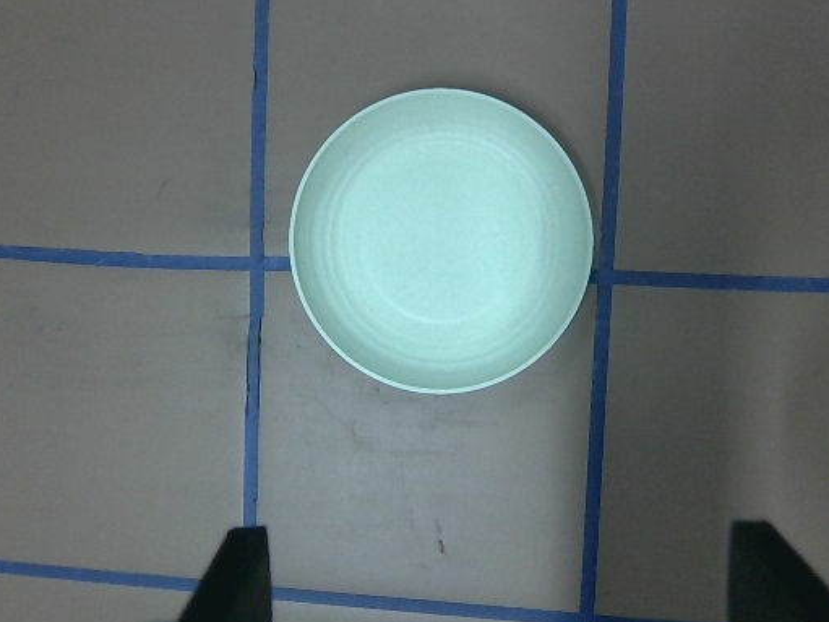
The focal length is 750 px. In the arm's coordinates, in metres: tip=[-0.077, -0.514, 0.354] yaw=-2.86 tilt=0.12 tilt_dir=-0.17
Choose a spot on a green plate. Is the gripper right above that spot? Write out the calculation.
Green plate: pixel (443, 236)
Where the gripper would land: (511, 329)
Error right in the picture ≈ -0.046 m
Error up in the picture ≈ 0.063 m
Picture right, in the arm's axes = (cos(yaw), sin(yaw)) = (cos(-2.86), sin(-2.86)) = (-0.961, -0.278)
Picture up, in the arm's axes = (-sin(yaw), cos(yaw)) = (0.278, -0.961)
Move = error right × picture right + error up × picture up = -0.046 × (-0.961, -0.278) + 0.063 × (0.278, -0.961) = (0.062, -0.048) m
New position = tip + move = (-0.077, -0.514) + (0.062, -0.048) = (-0.015, -0.562) m
Length of the move = √(0.062² + (-0.048)²) = 0.078 m
Lined up (within 0.02 m)? 0.078 ≥ 0.02, so no
